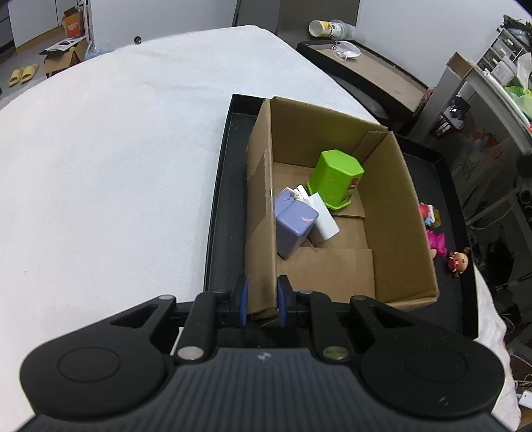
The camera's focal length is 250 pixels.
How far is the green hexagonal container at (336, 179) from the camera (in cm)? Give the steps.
True span ≈ 4.9 cm
Edge pixels: (314, 169), (354, 188)
Span in pixels = √((354 − 314)² + (188 − 169)²) = 44 px
Distance = focal length × true span / span in pixels = 250 × 4.9 / 44 = 27.8 cm
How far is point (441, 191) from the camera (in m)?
0.395
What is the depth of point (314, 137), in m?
0.263
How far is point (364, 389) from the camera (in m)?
0.045
